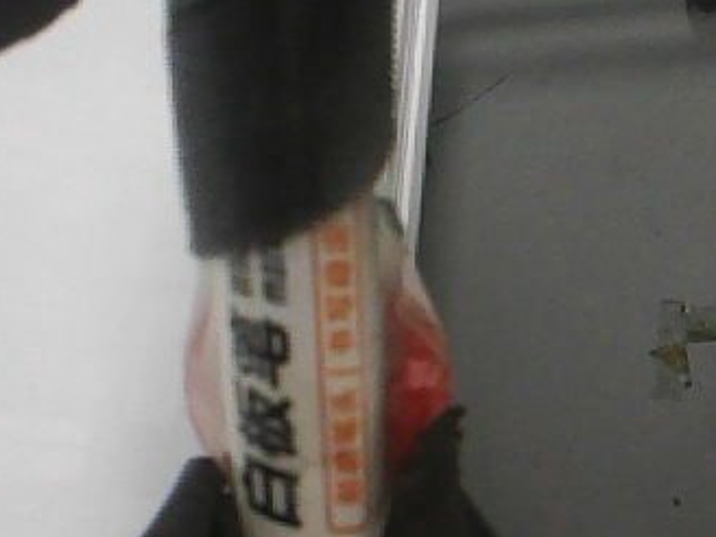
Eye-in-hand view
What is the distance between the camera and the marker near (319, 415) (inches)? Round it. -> 4 in from the camera.
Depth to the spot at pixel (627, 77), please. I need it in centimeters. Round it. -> About 125 cm.
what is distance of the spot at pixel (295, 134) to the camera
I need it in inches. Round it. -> Approximately 3 in.
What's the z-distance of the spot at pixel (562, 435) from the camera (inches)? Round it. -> Close to 45 in.
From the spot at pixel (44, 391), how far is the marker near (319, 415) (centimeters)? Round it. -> My estimate is 25 cm.
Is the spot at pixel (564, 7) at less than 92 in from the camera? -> Yes
